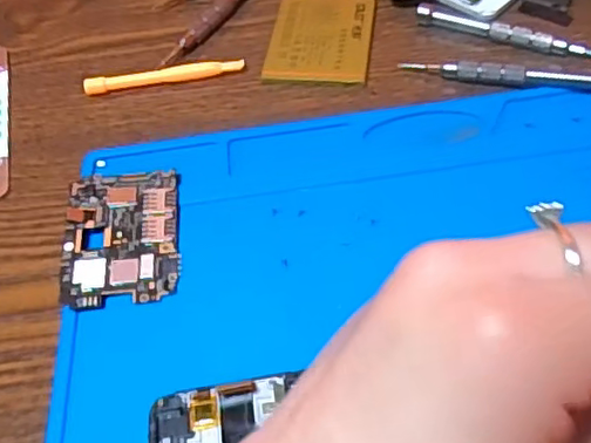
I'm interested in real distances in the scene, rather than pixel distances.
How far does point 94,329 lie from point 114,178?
7.5 centimetres

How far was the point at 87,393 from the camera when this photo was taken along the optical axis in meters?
0.265

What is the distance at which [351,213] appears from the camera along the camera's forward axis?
30.3 centimetres

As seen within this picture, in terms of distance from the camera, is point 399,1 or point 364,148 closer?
point 364,148

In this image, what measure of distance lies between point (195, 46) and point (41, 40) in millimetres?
93

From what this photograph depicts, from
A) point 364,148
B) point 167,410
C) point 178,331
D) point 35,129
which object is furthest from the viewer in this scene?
point 35,129

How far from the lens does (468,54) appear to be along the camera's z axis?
36.2cm

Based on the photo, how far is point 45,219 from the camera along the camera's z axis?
323mm

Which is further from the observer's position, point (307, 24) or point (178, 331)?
point (307, 24)

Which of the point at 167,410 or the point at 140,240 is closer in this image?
the point at 167,410

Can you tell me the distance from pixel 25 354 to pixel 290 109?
165 mm

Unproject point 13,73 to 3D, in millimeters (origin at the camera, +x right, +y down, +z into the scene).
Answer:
(-155, -82, 391)

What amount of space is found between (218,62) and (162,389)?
18.1cm

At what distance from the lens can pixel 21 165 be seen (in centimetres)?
34.7

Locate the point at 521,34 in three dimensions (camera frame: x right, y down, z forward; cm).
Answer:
(11.9, -9.8, 35.4)

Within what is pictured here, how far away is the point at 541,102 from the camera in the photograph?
329mm

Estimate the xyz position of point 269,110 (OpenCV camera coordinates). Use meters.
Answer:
(-0.013, -0.056, 0.352)

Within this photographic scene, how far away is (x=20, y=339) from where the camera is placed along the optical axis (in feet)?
0.936

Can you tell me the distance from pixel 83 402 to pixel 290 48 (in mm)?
207

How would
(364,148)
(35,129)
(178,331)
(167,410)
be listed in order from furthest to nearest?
(35,129) > (364,148) > (178,331) > (167,410)

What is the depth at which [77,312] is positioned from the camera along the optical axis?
28.5 centimetres

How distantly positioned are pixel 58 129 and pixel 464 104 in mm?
205

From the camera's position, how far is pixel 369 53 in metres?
0.368
